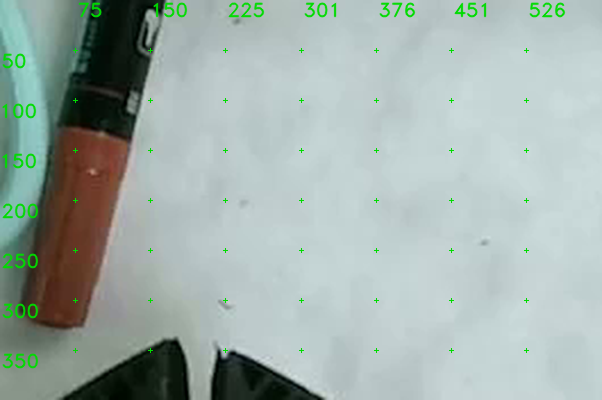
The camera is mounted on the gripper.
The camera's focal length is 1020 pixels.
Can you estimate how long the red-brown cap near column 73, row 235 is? 2.9 cm
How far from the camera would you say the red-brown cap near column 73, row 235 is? 15.0 cm
